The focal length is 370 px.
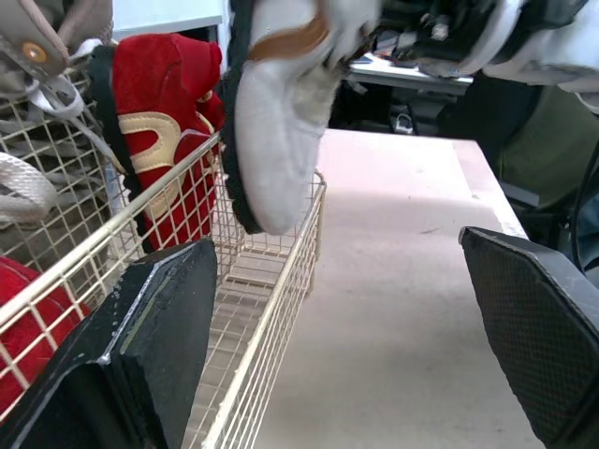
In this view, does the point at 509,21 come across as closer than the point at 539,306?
No

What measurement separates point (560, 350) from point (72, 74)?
0.740 feet

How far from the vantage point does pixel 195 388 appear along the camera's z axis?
0.258ft

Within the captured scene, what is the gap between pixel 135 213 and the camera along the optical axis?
0.489 feet

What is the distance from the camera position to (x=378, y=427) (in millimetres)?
220

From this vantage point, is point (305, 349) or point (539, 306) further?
point (305, 349)

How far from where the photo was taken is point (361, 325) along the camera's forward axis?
28.9 cm

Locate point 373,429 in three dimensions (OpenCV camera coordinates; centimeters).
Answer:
(4.3, 12.6, 21.9)

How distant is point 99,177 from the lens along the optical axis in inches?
8.32

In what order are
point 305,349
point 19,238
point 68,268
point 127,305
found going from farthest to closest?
point 305,349 > point 19,238 > point 68,268 > point 127,305

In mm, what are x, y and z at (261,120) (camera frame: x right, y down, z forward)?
(-16, -40, 145)

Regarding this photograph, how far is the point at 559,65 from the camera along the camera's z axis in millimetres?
195

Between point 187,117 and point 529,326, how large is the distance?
0.190 metres

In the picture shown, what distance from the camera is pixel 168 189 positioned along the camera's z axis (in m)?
0.205

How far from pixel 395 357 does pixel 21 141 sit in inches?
10.27

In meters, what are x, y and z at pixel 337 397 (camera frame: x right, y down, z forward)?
(0.023, 0.114, 0.236)

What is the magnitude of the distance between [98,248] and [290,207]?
81mm

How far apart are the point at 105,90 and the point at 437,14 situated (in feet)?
0.574

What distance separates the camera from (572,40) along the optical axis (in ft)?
0.620

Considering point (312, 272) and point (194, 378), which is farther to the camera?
point (312, 272)

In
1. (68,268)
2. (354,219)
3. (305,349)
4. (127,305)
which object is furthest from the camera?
(354,219)

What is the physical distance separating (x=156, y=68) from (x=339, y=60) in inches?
4.13

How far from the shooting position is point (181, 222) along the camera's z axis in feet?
0.770
